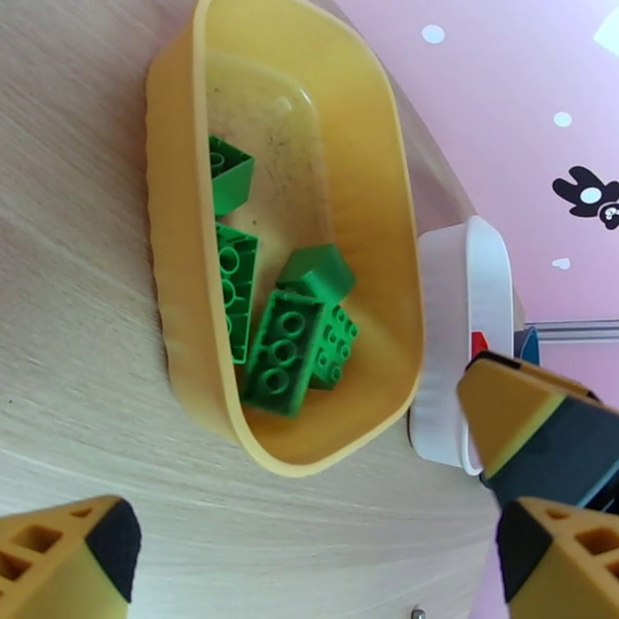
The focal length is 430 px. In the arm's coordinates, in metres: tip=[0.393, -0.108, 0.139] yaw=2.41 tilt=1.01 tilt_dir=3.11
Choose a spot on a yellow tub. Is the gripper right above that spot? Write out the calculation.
Yellow tub: at (270, 75)
Spot straight below the gripper: (99, 440)
Gap right in the picture ≈ 0.089 m
Gap up in the picture ≈ 0.226 m
Picture right, in the arm's axes = (cos(yaw), sin(yaw)) = (cos(2.41), sin(2.41)) = (-0.744, 0.668)
Picture up, in the arm's axes = (-sin(yaw), cos(yaw)) = (-0.668, -0.744)
Move = gap right × picture right + gap up × picture up = 0.089 × (-0.744, 0.668) + 0.226 × (-0.668, -0.744) = (-0.217, -0.109) m
Goal = tip + move = (0.393, -0.108) + (-0.217, -0.109) = (0.176, -0.217) m
Length of the move = √((-0.217)² + (-0.109)²) = 0.243 m
Lined up (within 0.02 m)? 0.243 ≥ 0.02, so no
